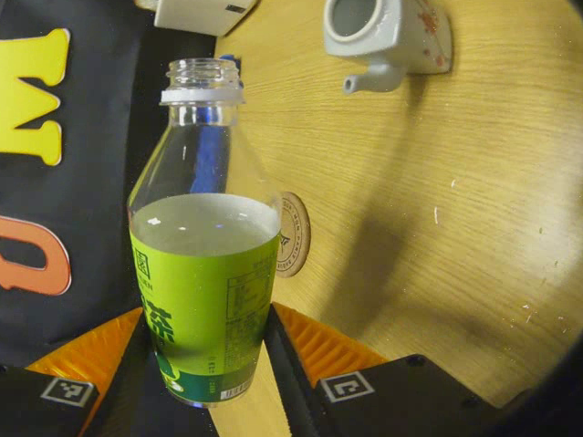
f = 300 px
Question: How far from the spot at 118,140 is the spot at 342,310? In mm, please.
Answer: about 569 millimetres

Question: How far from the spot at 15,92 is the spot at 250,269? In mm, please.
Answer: about 695 millimetres

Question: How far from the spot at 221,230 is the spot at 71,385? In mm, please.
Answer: about 76 millimetres

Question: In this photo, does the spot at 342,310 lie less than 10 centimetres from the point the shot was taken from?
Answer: no

